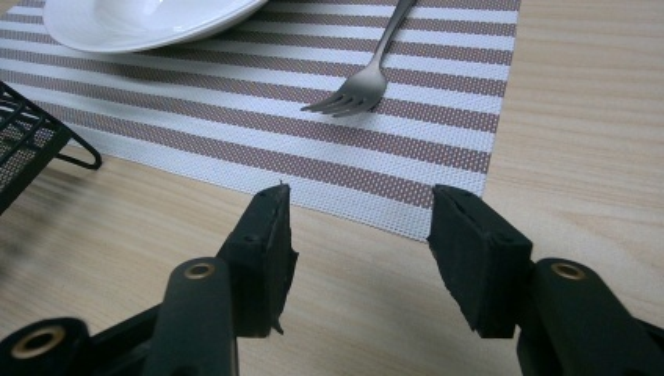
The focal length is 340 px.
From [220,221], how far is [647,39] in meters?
0.224

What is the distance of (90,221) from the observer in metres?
0.175

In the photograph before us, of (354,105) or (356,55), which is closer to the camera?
(354,105)

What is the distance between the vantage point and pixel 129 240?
16.4 centimetres

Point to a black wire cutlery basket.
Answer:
(27,141)

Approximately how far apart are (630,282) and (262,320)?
0.124 metres

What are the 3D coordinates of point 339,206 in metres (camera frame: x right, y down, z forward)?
(0.003, 0.008, 0.150)

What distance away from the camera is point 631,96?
0.495ft

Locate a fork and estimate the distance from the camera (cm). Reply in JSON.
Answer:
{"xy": [364, 83], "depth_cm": 18.3}

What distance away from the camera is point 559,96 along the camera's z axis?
0.519ft

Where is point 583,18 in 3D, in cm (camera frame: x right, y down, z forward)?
(13.5, -9.1, 18.0)

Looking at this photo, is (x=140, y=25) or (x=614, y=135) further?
(x=140, y=25)

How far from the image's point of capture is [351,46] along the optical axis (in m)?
0.204

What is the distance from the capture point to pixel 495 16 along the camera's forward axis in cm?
19.4

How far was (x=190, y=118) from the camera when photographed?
7.85 inches

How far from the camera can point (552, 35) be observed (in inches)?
7.02

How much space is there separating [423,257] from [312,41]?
0.152 m

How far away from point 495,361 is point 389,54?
0.159 metres

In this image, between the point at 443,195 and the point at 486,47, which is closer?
the point at 443,195

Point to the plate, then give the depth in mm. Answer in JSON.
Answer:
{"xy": [141, 19], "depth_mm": 256}
